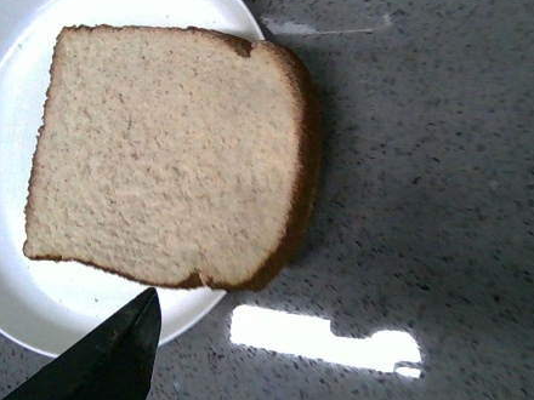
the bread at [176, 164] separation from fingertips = 11.0 cm.
